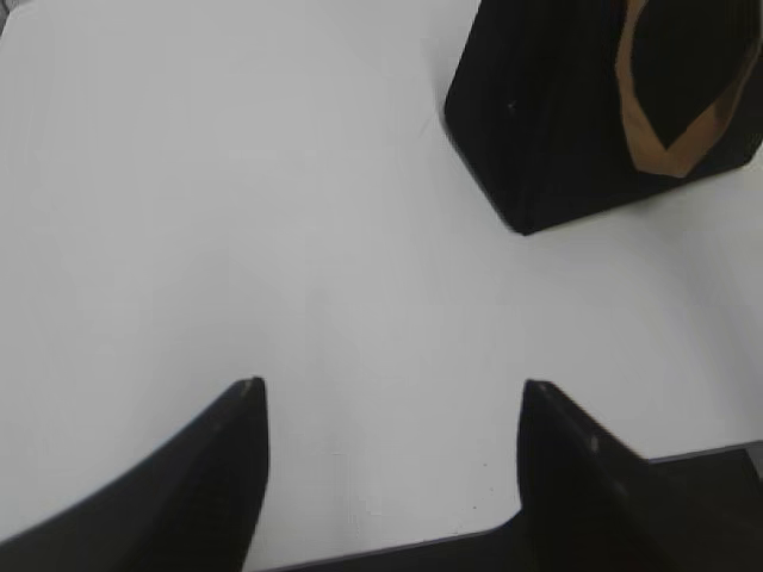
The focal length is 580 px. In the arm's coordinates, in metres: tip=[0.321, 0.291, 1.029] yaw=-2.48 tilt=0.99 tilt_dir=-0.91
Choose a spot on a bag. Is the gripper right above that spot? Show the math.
Bag: pixel (560, 118)
Spot straight below the gripper: below the picture
Error right in the picture ≈ 0.121 m
Error up in the picture ≈ 0.279 m
Picture right, in the arm's axes = (cos(yaw), sin(yaw)) = (cos(-2.48), sin(-2.48)) = (-0.789, -0.614)
Picture up, in the arm's axes = (-sin(yaw), cos(yaw)) = (0.614, -0.789)
Move = error right × picture right + error up × picture up = 0.121 × (-0.789, -0.614) + 0.279 × (0.614, -0.789) = (0.076, -0.294) m
New position = tip + move = (0.321, 0.291) + (0.076, -0.294) = (0.397, -0.003) m
Length of the move = √(0.076² + (-0.294)²) = 0.304 m
Lined up (within 0.02 m)? 0.304 ≥ 0.02, so no
